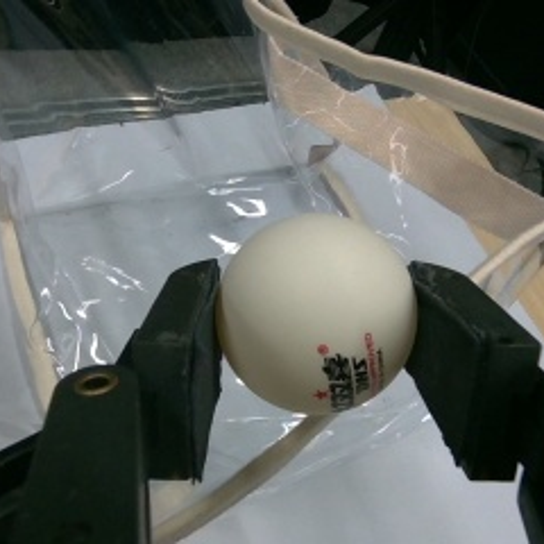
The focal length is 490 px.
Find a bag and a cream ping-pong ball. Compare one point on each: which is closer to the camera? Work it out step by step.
Bag: pixel (103, 139), depth: about 37.5 cm
Cream ping-pong ball: pixel (316, 311), depth: about 7.9 cm
Comparison: 7.9 < 37.5
Answer: cream ping-pong ball
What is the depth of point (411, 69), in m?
0.189
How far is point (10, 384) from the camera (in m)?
0.277
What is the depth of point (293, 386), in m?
0.082
